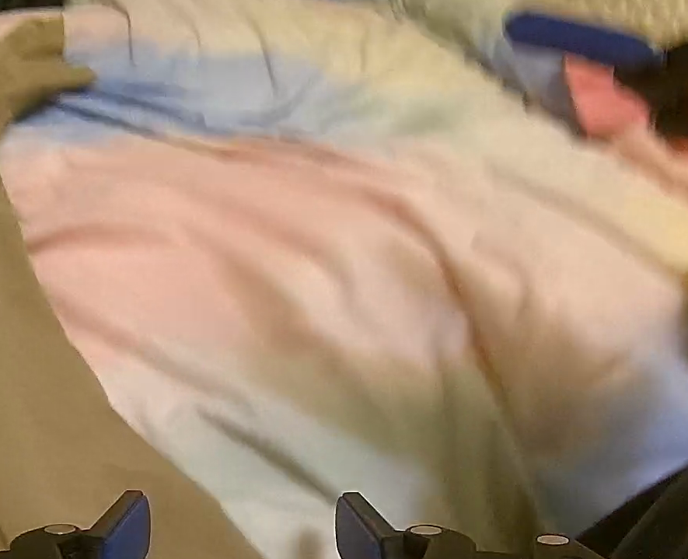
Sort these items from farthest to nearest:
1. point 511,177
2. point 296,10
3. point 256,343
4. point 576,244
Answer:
point 296,10, point 511,177, point 576,244, point 256,343

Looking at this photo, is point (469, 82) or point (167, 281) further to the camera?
point (469, 82)

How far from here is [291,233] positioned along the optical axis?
0.934 feet

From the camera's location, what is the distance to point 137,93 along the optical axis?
40.8 cm

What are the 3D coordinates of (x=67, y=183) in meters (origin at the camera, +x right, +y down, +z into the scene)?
(-0.143, -0.054, 0.276)

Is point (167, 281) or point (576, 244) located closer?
point (167, 281)

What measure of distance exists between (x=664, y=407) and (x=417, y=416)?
5.51 inches

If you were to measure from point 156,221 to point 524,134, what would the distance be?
0.499m

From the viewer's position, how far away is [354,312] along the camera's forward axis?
25.7 centimetres

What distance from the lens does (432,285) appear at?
0.953 ft

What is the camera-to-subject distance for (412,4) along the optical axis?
93.4cm

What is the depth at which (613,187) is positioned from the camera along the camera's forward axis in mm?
585

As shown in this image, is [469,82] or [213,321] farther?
[469,82]

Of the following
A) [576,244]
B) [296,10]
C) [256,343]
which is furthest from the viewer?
[296,10]

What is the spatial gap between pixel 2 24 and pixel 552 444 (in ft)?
1.953

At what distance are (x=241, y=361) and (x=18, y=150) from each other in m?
0.209

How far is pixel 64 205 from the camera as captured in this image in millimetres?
260

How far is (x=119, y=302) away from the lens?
22.0cm

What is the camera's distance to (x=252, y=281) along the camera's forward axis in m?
0.250

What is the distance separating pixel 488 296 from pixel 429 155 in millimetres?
230

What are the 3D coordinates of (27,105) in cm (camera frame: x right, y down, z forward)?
(-22.3, -13.6, 36.3)

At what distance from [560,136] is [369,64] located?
10.79 inches

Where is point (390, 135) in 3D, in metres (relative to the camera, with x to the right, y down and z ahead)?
(0.044, -0.130, 0.511)
